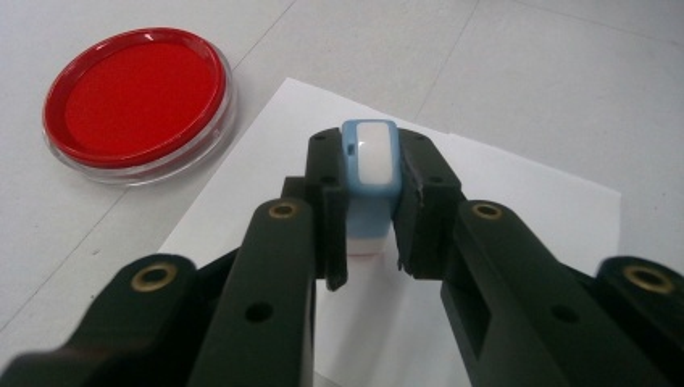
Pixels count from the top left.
How much distance separates the camera from point x=562, y=147?
14.4 centimeters

For this image, determine the depth of point x=255, y=355.
4.6 centimeters

How far into the scene is point x=507, y=89, counting from the camera?
16.0 centimeters

Which is nearer in depth, point x=442, y=249 or point x=160, y=65?
Point x=442, y=249

Compute the depth of point x=291, y=18 in camera coordinates.
18.8 centimeters

